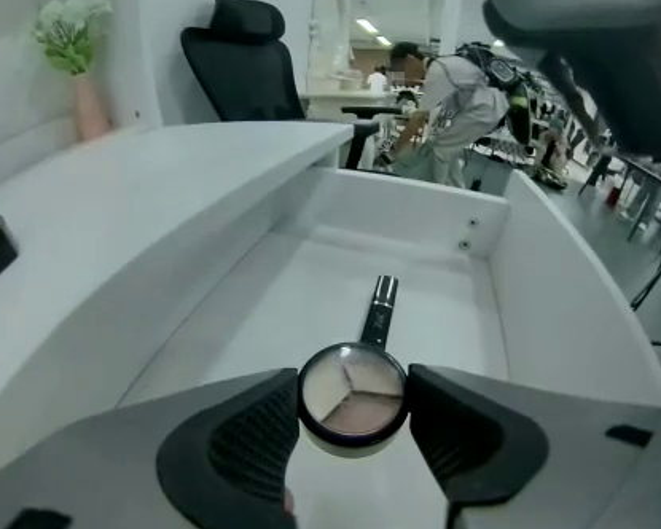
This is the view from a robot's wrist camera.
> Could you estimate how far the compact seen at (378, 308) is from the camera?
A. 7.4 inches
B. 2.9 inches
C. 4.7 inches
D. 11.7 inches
A
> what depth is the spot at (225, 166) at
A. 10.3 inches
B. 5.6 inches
B
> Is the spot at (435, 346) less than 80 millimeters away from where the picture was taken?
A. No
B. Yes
A
